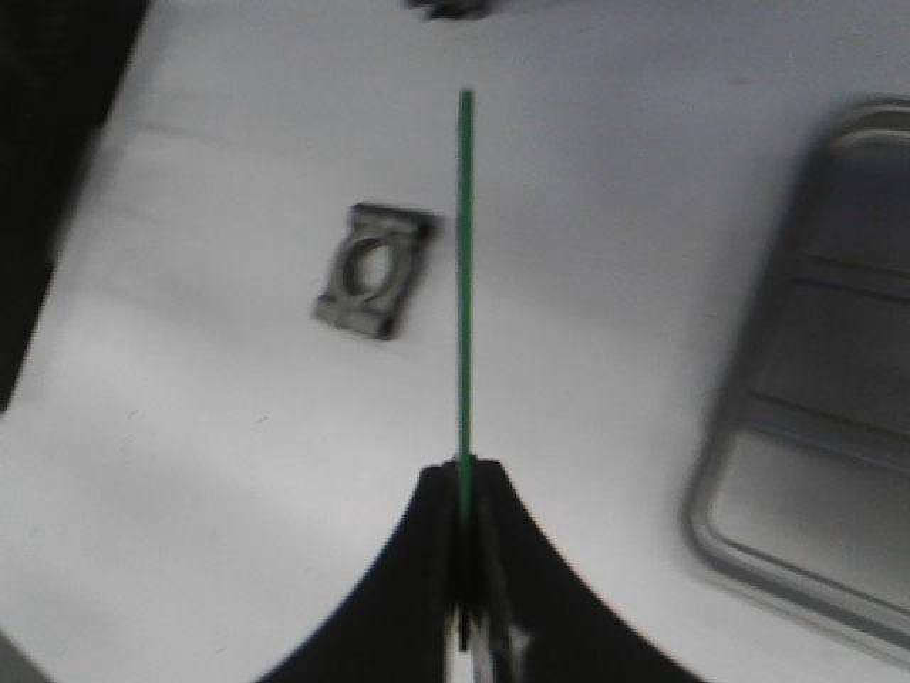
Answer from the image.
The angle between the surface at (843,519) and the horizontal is 2°.
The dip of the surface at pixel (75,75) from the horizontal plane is 68°.
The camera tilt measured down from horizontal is 59°.
